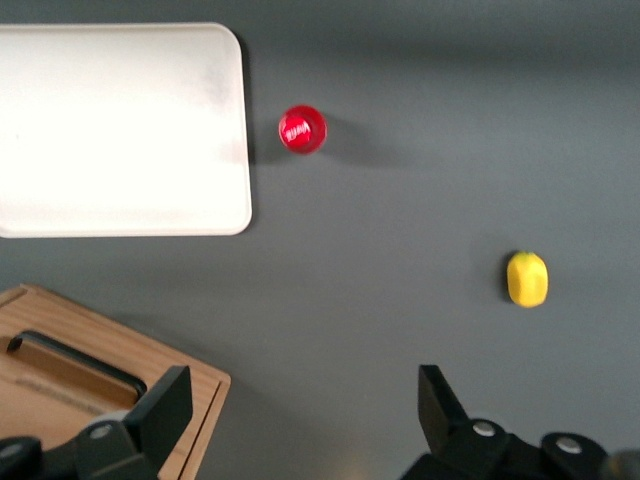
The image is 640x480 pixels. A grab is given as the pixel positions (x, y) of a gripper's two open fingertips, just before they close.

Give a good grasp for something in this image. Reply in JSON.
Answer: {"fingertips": [[494, 285], [549, 274]]}

